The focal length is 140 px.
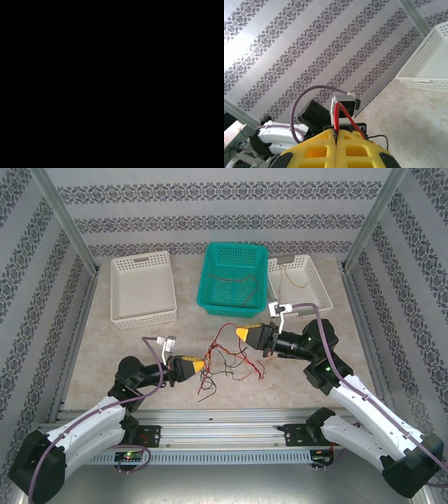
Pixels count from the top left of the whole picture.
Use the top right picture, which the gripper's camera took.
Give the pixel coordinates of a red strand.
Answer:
(336, 119)

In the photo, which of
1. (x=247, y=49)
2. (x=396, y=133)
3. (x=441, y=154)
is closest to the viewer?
(x=441, y=154)

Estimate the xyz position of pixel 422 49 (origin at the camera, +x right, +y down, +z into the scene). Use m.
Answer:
(0.396, -0.165, 0.624)

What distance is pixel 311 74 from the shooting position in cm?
73.6

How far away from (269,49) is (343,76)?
40.2 cm

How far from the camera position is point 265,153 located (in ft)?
1.605

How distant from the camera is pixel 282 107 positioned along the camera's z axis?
74.7 cm

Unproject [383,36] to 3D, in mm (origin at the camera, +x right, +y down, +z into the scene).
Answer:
(263, -271, 760)

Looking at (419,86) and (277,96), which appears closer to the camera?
(419,86)

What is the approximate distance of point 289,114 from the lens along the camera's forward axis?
0.761 meters

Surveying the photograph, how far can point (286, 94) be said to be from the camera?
735 millimetres

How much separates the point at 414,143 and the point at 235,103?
0.813 metres

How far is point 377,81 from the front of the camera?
0.810 meters

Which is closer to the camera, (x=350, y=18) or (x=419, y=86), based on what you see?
(x=419, y=86)

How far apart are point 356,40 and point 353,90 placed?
0.279m

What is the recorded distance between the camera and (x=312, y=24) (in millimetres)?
682

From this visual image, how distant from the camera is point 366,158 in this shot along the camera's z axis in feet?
0.197

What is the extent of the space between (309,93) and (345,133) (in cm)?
68.5
